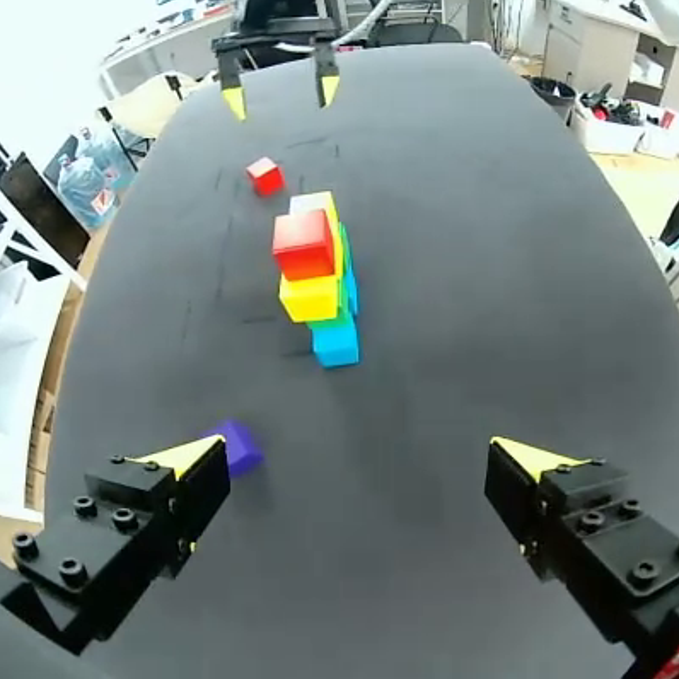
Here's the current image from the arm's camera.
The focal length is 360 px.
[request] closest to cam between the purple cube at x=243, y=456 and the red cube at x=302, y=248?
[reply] The red cube
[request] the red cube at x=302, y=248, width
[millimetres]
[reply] Around 34 millimeters
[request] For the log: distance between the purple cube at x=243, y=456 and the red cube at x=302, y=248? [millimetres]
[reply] Around 148 millimeters
